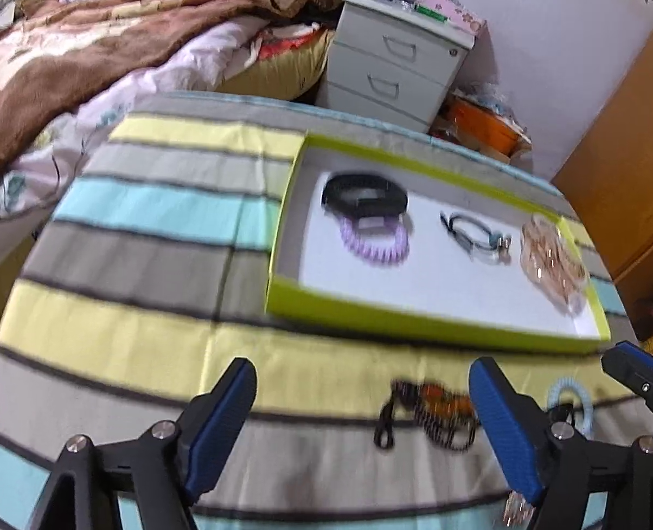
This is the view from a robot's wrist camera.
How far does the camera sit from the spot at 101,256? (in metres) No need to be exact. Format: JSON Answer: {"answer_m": 0.18}
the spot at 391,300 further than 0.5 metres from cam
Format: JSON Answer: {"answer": false}
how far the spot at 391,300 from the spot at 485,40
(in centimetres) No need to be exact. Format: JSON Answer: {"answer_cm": 134}
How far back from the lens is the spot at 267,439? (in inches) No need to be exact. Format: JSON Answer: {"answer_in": 6}
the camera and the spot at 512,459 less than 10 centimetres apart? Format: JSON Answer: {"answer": true}
